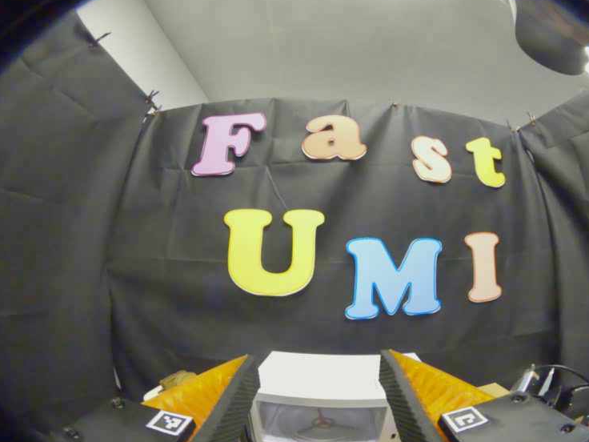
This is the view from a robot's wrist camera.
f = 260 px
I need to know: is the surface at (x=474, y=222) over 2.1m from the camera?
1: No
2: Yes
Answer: 1: No
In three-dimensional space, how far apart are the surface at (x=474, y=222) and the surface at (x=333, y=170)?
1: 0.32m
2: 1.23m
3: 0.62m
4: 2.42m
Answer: 3: 0.62m
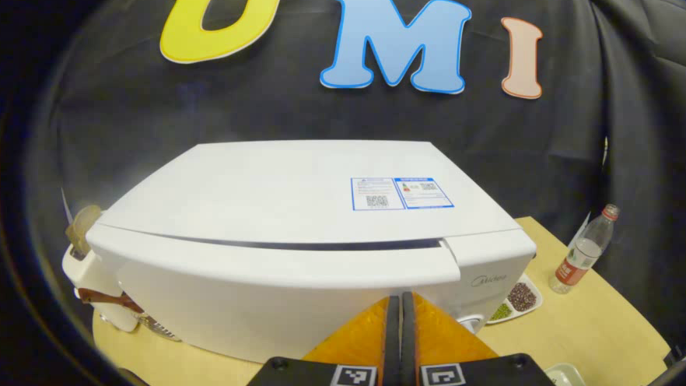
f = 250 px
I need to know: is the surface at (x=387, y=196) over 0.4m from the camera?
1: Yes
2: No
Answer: 2: No
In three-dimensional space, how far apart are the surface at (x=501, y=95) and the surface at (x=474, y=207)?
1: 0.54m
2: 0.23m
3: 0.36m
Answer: 1: 0.54m
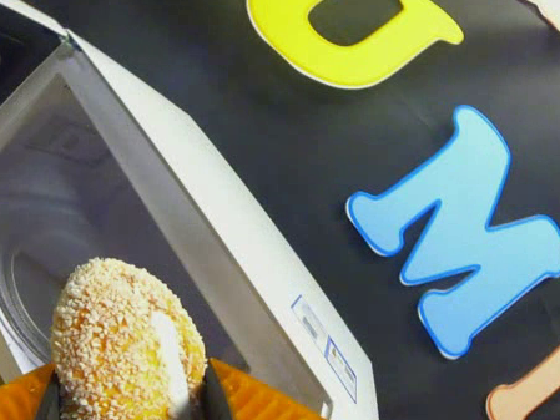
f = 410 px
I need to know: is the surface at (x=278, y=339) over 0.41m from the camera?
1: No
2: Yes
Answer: 1: No
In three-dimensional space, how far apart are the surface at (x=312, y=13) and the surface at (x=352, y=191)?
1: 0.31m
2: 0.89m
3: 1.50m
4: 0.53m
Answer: 1: 0.31m
